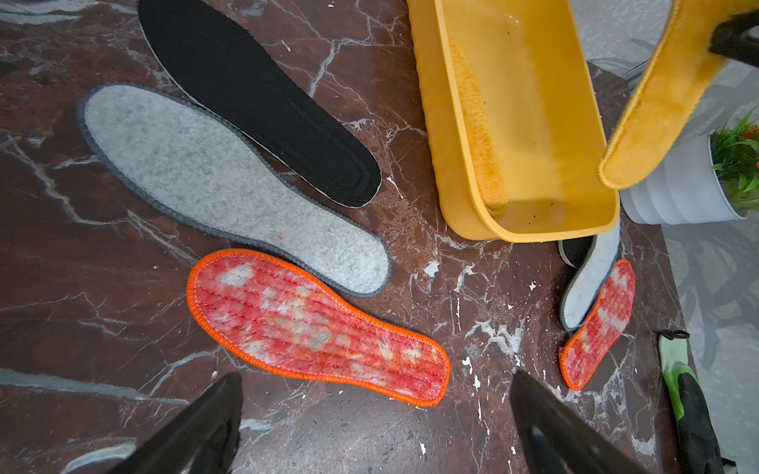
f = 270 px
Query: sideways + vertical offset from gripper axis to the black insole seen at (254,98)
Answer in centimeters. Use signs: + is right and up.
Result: [-10.7, 8.4]
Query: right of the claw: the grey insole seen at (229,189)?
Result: No
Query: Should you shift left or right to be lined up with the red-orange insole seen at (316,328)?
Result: left
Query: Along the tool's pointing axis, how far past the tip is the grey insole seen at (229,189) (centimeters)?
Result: 14.2
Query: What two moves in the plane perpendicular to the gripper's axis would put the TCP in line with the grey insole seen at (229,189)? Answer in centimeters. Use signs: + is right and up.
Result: [-11.8, 2.3]
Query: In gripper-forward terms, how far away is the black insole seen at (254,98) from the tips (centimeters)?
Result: 19.5
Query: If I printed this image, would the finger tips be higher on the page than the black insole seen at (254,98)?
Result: No
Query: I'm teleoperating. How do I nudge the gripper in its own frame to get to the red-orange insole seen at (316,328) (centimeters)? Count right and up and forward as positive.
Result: [-5.0, -7.6, 10.2]
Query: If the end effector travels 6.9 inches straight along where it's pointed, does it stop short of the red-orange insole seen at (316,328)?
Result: No
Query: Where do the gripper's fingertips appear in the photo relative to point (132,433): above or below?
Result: Above
